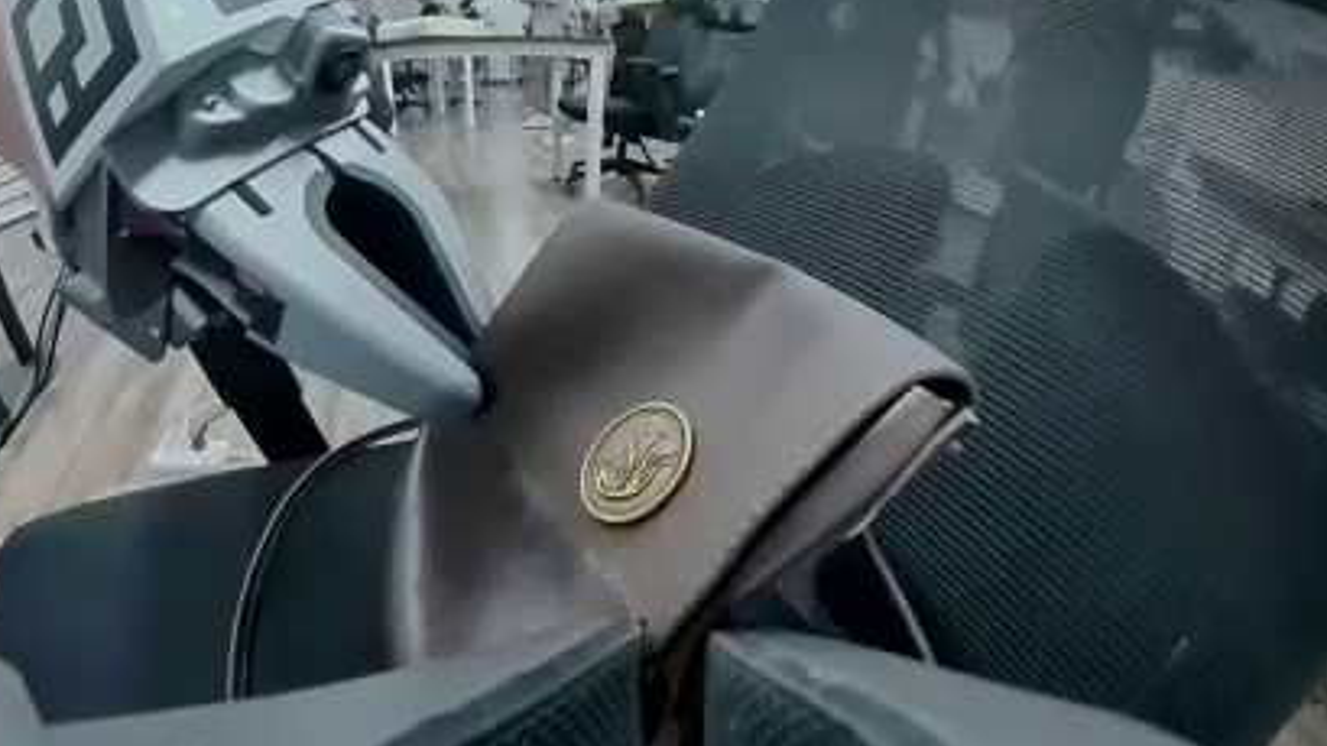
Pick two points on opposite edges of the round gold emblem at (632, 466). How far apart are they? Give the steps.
Actual size ≈ 3.6 cm
Endpoints: (587, 512), (683, 416)
Apparent size = sqrt((683 - 587)^2 + (512 - 416)^2) = 136 px
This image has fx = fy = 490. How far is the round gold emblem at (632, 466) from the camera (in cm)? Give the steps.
Distance from the camera = focal length * actual size / apparent size = 490 * 3.6 / 136 = 13.0 cm
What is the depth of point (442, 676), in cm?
7.2
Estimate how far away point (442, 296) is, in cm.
16.5
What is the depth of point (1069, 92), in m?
0.19
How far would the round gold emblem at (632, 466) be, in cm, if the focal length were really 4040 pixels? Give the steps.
Distance from the camera = focal length * actual size / apparent size = 4040 * 3.6 / 136 = 106.9 cm
